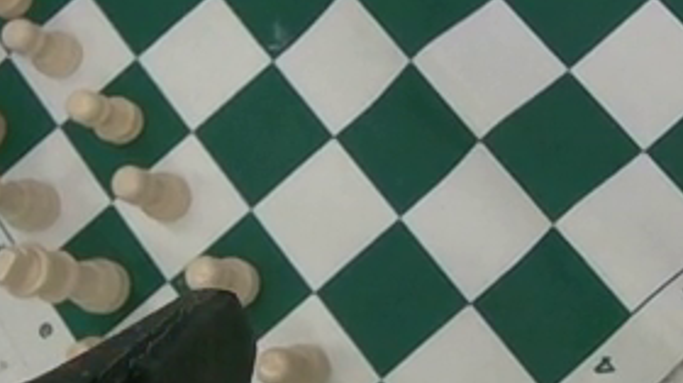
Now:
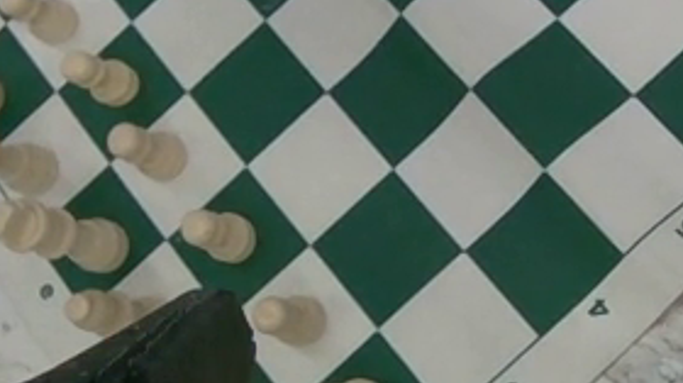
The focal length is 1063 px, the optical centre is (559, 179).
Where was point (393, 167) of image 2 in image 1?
[400, 215]
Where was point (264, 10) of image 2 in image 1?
[272, 51]
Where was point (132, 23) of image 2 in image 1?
[138, 59]
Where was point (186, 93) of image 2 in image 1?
[191, 133]
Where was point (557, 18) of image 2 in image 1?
[568, 70]
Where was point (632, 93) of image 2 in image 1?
[642, 149]
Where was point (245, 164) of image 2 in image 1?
[249, 208]
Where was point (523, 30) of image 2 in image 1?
[534, 81]
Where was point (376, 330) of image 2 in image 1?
[380, 381]
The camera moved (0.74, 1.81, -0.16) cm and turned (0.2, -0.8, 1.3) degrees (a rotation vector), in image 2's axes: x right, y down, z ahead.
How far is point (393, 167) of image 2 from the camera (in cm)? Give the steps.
Same point in image 1: (400, 215)
Lens distortion: small
Corrected for the turn = (400, 215) rotated by (-0.2, 0.8, -1.3) degrees = (416, 222)
Parallax in y = 222 - 167 = 55 px
Pixels from centre = 222 - 179 = 43 px
Depth = (focal length * move down - pixels from centre * move ahead) / parallax = (1063 * 1.81 - 43 * (-0.16)) / 55 = (1924.03 - (-6.88)) / 55 = 1930.91 / 55 = 35.1 cm
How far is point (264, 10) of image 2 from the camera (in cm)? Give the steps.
Same point in image 1: (272, 51)
Lens distortion: small
Corrected for the turn = (272, 51) rotated by (-0.2, 0.8, -1.3) degrees = (285, 62)
Parallax in y = 62 - 10 = 52 px
Pixels from centre = 62 - 179 = -117 px
Depth = (focal length * move down - pixels from centre * move ahead) / parallax = (1063 * 1.81 - (-117) * (-0.16)) / 52 = (1924.03 - 18.72) / 52 = 1905.31 / 52 = 36.6 cm
